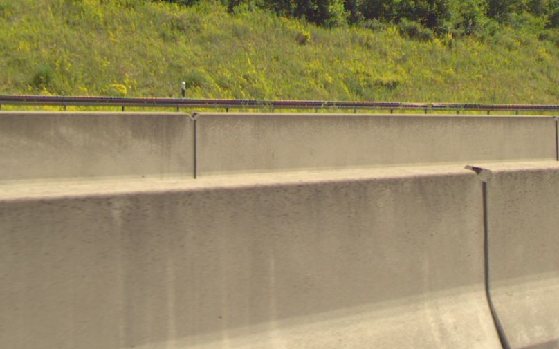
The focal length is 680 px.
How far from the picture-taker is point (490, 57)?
144 feet

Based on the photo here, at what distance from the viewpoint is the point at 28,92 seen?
24922mm

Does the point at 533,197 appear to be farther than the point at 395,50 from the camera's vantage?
No

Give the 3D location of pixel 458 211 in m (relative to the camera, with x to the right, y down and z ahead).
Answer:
(0.99, 0.19, 3.80)

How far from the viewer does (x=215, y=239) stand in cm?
299

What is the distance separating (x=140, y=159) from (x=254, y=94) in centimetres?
2340

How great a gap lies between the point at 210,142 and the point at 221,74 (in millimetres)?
23742

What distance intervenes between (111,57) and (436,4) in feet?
84.2

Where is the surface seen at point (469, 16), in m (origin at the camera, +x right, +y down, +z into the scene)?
(14.02, -11.24, 49.31)

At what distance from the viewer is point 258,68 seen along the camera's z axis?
33.0 meters

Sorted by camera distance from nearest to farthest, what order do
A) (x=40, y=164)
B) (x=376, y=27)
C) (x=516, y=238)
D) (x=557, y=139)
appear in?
(x=516, y=238), (x=40, y=164), (x=557, y=139), (x=376, y=27)

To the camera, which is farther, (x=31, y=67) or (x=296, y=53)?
(x=296, y=53)

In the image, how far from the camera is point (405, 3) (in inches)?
1817

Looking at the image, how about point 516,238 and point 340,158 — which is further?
point 340,158

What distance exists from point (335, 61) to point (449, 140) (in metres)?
27.4

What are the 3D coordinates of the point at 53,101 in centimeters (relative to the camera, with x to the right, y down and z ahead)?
(-727, -225, 2186)

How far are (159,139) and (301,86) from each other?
25.9 meters

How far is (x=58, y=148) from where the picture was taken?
6.59 metres

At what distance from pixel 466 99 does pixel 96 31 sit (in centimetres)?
1990

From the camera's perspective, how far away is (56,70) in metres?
26.4

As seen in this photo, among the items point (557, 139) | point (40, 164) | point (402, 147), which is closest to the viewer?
point (40, 164)

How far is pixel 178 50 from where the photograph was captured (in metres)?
31.4

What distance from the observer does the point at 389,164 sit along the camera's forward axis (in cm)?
874
